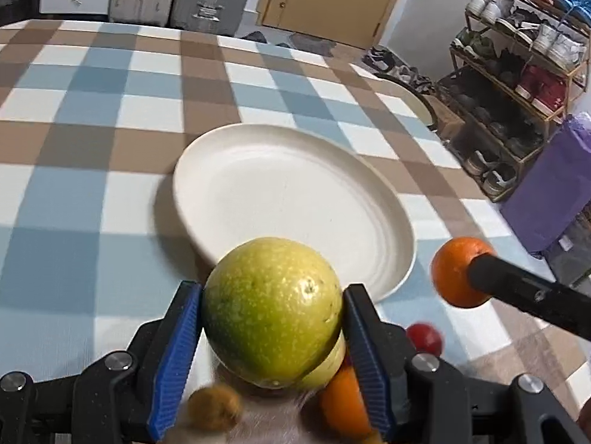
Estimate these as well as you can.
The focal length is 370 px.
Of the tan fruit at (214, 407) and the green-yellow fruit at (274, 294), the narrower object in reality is the tan fruit.
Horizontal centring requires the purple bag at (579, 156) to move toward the left.
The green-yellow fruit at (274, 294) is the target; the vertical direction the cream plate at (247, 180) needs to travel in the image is down.
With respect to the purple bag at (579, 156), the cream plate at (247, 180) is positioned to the left in the frame.
